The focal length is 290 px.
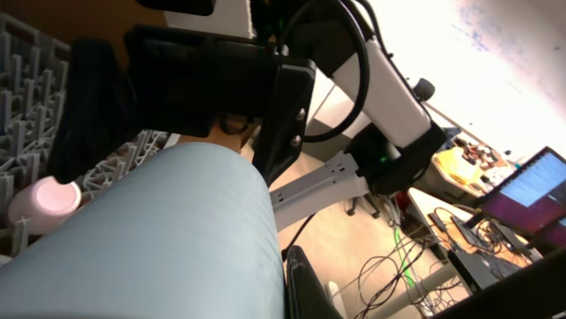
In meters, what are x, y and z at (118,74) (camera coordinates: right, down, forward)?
(-0.099, -0.051, 0.170)

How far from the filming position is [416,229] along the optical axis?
316.8cm

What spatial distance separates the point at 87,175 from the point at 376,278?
7.341 feet

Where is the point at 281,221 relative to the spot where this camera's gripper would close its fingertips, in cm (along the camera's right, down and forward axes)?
(-0.2, 6.3, 36.4)

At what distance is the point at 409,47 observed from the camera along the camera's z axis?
2620 millimetres

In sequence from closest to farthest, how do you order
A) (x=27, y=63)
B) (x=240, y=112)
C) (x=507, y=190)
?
(x=240, y=112), (x=27, y=63), (x=507, y=190)

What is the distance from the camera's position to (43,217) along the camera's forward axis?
0.371 meters

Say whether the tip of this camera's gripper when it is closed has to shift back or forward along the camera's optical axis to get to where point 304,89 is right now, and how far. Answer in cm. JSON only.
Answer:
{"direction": "forward", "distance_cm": 6.8}

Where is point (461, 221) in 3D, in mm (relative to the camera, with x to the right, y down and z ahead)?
(937, 321, 1503)

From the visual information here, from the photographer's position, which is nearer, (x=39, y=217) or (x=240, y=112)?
(x=240, y=112)

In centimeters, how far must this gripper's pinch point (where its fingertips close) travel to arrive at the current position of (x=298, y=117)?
9.6

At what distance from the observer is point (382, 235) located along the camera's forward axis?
2.852 meters

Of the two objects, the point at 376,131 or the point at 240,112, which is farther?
the point at 376,131

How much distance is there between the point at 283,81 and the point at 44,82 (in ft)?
2.175

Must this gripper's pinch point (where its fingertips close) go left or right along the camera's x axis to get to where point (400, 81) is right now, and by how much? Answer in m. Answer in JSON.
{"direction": "right", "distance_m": 0.131}

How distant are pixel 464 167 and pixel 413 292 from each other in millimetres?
2069

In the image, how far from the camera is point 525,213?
4.703 feet

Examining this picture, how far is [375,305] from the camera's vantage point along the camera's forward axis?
194.8 centimetres

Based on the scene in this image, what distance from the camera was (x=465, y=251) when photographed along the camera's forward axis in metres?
1.277

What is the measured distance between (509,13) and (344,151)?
9.964ft

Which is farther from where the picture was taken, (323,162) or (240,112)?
(323,162)

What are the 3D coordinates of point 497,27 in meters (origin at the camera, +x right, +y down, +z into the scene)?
(1.918, -1.184, 2.546)

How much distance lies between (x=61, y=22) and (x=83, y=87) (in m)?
0.688

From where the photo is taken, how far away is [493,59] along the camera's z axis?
2716mm

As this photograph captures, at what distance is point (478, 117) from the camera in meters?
3.078

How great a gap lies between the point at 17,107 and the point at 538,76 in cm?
387.0

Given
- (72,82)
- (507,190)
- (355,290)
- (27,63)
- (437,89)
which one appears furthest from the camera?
(437,89)
